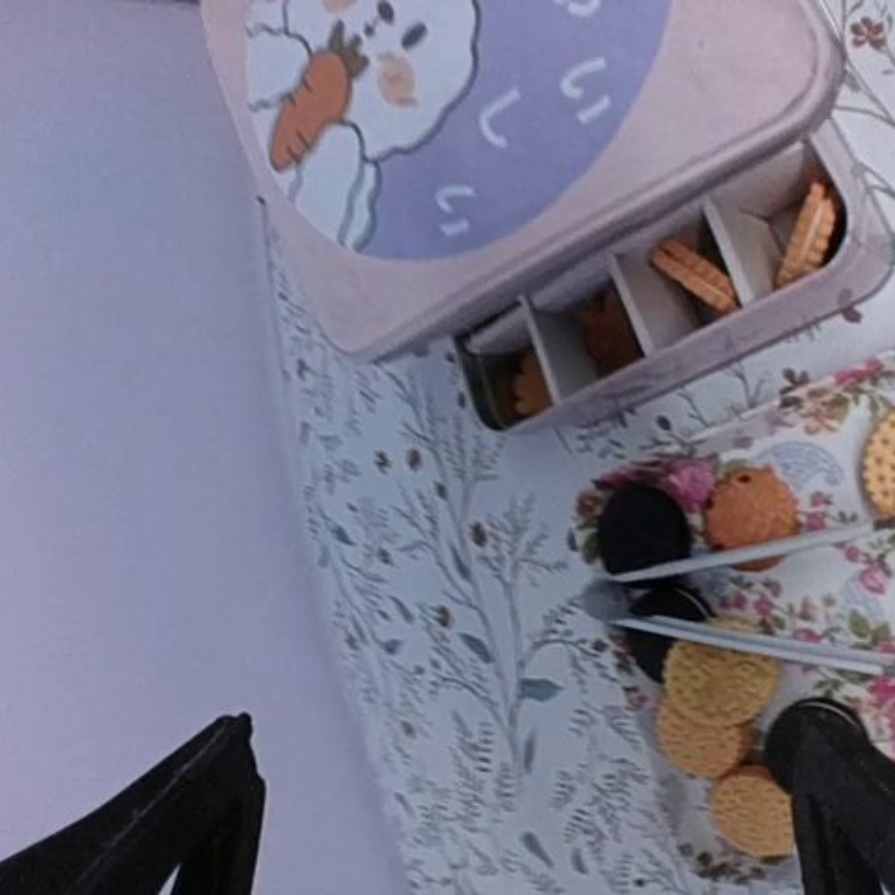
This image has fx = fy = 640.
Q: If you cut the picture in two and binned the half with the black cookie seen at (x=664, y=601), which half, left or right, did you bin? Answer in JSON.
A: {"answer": "right"}
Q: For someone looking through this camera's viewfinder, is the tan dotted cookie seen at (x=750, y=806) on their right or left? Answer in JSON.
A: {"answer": "right"}
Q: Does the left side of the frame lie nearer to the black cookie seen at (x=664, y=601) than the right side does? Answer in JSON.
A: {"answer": "no"}
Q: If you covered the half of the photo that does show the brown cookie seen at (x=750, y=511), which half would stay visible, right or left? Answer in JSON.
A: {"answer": "left"}
